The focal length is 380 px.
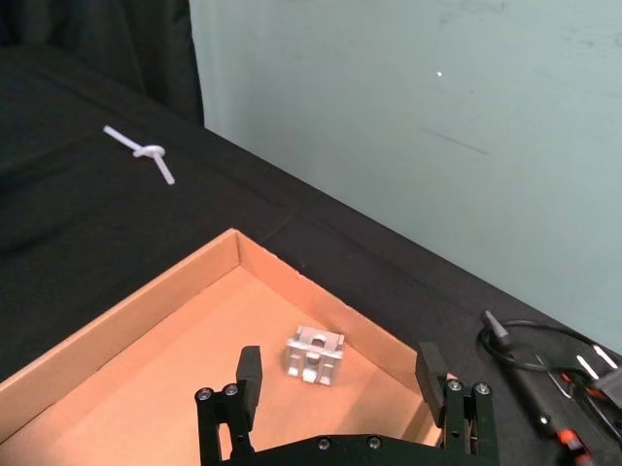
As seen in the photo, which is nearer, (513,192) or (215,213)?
(215,213)

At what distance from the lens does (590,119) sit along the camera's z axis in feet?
1.565

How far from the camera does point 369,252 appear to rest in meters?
0.356

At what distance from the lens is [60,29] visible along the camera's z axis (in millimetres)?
667

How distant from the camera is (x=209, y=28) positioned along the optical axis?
791 mm

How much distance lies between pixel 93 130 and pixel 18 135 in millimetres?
80

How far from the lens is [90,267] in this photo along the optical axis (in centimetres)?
32.0

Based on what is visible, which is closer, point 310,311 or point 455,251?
point 310,311

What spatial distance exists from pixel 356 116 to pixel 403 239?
1.258ft

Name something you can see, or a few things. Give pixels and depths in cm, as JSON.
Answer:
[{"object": "bracket", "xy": [313, 354], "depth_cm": 23.8}]

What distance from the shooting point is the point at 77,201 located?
1.229 feet

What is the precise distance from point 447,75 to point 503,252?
0.313m

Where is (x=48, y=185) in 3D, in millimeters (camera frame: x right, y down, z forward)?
(-267, -49, 387)

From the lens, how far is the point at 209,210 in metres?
0.381

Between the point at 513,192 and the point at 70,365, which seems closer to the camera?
the point at 70,365

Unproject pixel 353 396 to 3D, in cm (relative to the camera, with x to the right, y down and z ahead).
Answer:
(2.9, 11.1, 26.0)

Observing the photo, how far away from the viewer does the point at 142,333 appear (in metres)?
0.276

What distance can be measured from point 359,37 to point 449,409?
60.5cm
